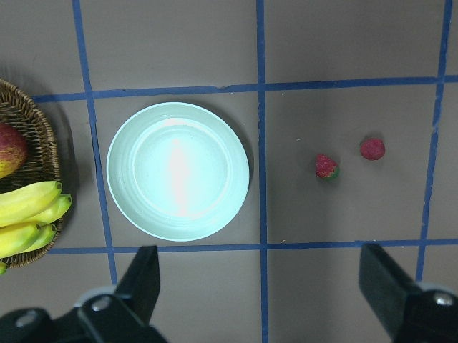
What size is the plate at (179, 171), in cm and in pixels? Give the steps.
Physical span: about 19.5 cm
Opposite edges: (106, 171), (248, 171)
Span in the image = 248 - 106 = 142 px
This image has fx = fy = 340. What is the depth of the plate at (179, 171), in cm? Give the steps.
Distance = focal length * physical span / span in the image = 340 * 19.5 / 142 = 46.7 cm
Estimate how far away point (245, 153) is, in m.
0.476
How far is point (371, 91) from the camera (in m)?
0.450
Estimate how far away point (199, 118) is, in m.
0.450
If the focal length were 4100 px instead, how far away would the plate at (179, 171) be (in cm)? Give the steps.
Distance = focal length * physical span / span in the image = 4100 * 19.5 / 142 = 563.0 cm
